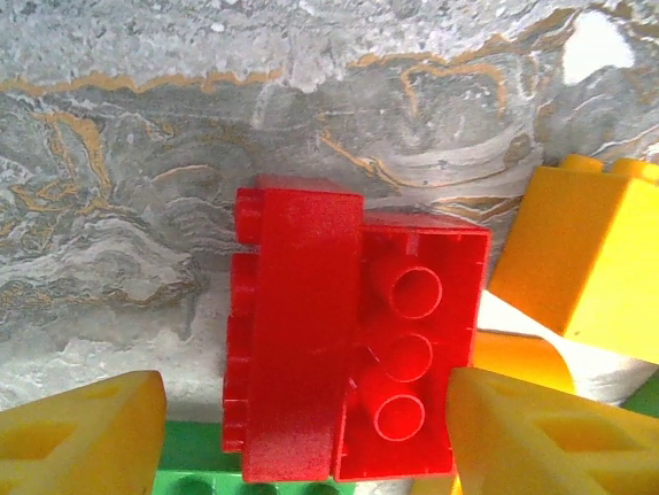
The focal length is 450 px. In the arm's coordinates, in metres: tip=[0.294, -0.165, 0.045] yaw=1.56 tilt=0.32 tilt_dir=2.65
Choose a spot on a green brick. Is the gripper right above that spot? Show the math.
Green brick: pixel (223, 476)
Where the gripper would land: (303, 395)
Error right in the image ≈ -0.018 m
Error up in the image ≈ -0.028 m
Image right, in the arm's axes = (cos(yaw), sin(yaw)) = (cos(1.56), sin(1.56)) = (0.011, 1.000)
Image up, in the arm's axes = (-sin(yaw), cos(yaw)) = (-1.000, 0.011)
Move = error right * image right + error up * image up = -0.018 * (0.011, 1.000) + (-0.028) * (-1.000, 0.011) = (0.028, -0.018) m
Goal = tip + move = (0.294, -0.165) + (0.028, -0.018) = (0.322, -0.183) m
Length of the move = sqrt(0.028^2 + (-0.018)^2) = 0.033 m
Lined up (within 0.02 m)? 0.033 >= 0.02, so no
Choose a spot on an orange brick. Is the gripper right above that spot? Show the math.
Orange brick: pixel (590, 248)
Where the gripper would land: (303, 395)
Error right in the image ≈ 0.066 m
Error up in the image ≈ 0.028 m
Image right, in the arm's axes = (cos(yaw), sin(yaw)) = (cos(1.56), sin(1.56)) = (0.011, 1.000)
Image up, in the arm's axes = (-sin(yaw), cos(yaw)) = (-1.000, 0.011)
Move = error right * image right + error up * image up = 0.066 * (0.011, 1.000) + 0.028 * (-1.000, 0.011) = (-0.027, 0.066) m
Goal = tip + move = (0.294, -0.165) + (-0.027, 0.066) = (0.267, -0.099) m
Length of the move = sqrt((-0.027)^2 + 0.066^2) = 0.071 m
Lined up (within 0.02 m)? 0.071 >= 0.02, so no
